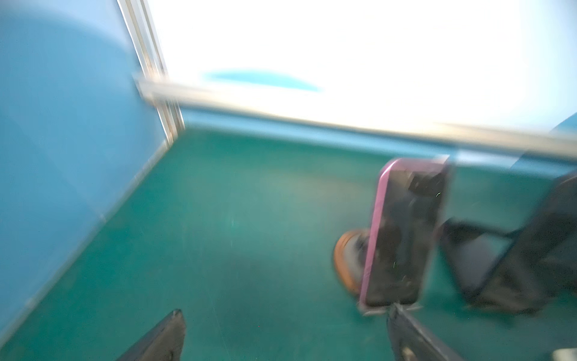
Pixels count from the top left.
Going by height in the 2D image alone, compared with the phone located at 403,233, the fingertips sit lower.
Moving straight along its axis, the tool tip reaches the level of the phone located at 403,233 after 0.08 m.
